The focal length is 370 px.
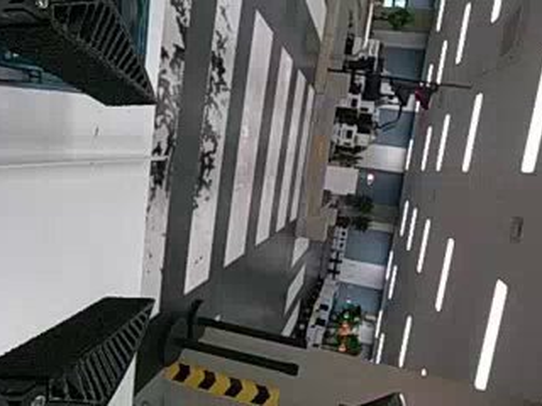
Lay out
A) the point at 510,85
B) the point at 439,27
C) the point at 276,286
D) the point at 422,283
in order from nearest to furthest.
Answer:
the point at 510,85
the point at 276,286
the point at 422,283
the point at 439,27

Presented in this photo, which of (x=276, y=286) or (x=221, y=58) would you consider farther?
(x=276, y=286)

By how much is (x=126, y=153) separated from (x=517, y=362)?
3846 mm

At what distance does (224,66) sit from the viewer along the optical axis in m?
2.646

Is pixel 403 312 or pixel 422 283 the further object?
pixel 403 312

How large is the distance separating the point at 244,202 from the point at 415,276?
6.365 meters

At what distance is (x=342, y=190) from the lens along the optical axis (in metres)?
8.934

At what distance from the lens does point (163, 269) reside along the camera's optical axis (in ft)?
7.552

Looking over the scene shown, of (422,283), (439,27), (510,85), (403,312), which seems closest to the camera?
(510,85)

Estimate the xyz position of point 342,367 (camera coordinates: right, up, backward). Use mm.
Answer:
(559, -1282, -2822)

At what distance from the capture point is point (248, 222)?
3836 mm

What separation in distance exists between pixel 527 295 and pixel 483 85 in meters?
3.827

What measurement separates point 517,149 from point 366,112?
5745 mm

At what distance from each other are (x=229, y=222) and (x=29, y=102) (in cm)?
288.0

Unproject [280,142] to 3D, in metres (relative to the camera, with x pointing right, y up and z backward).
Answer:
(0.120, 0.751, -4.580)

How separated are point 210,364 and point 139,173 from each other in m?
2.341

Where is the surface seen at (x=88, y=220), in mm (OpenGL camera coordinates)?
(-260, -25, -535)

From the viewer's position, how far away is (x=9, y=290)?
16.99 inches

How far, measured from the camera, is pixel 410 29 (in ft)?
43.341

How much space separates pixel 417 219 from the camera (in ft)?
31.810

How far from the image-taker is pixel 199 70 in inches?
91.08

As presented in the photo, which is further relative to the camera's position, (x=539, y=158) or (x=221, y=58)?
(x=539, y=158)

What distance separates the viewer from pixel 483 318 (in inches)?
161.43
